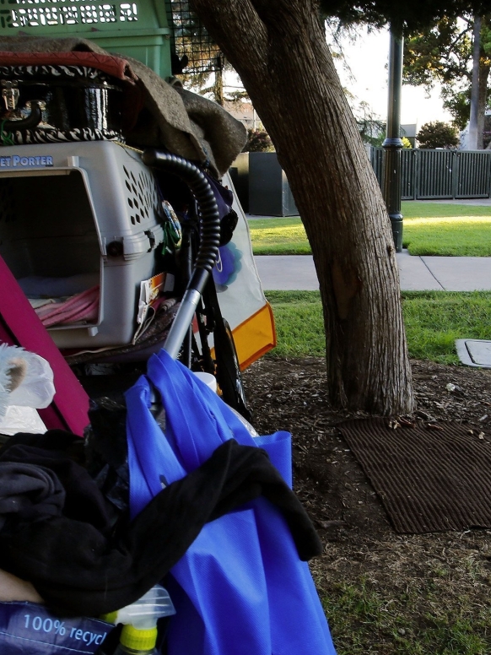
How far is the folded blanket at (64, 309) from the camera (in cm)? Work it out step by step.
Opposite edges: (36, 315), (99, 292)
Real span ≈ 29.8 cm
Span in the image = √((99 - 36)² + (315 - 292)²) = 67 px
Focal length ≈ 690 px
Depth = focal length × real span / span in the image = 690 × 29.8 / 67 = 306.9 cm
